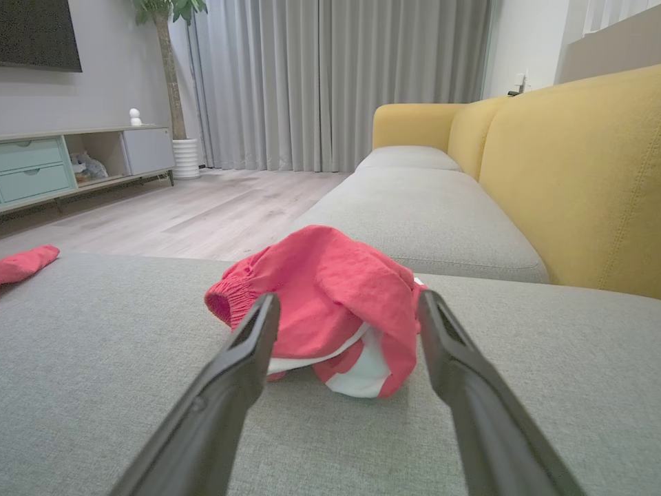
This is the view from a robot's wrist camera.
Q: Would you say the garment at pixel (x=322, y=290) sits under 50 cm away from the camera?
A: Yes
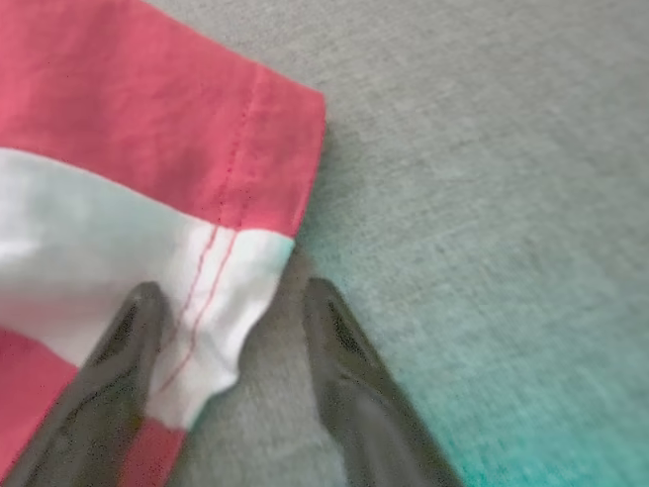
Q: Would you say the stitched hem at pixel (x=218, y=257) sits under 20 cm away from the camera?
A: Yes
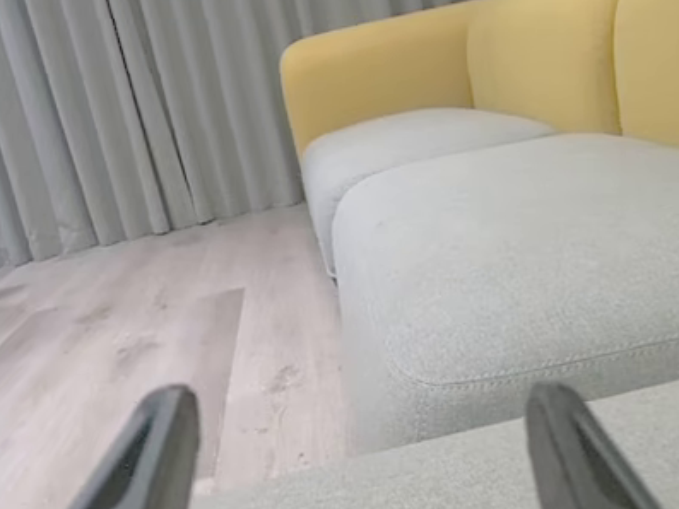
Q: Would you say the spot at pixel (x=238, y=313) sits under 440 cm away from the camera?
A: Yes
